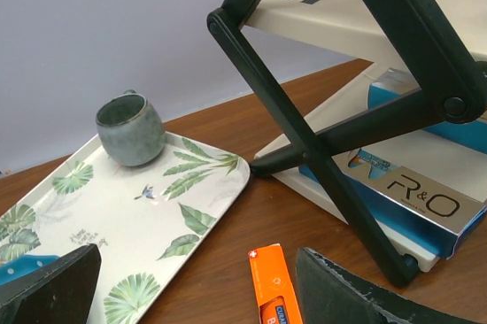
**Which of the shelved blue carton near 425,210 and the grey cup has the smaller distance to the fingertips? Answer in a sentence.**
Of the shelved blue carton near 425,210 and the grey cup, the fingers are closer to the shelved blue carton.

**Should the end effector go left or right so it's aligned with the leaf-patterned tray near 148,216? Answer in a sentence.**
From the hand's current position, the leaf-patterned tray is to the left.

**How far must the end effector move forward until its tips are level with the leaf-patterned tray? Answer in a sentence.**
The forward distance from the fingertips along the tool axis to the leaf-patterned tray is 0.215m.

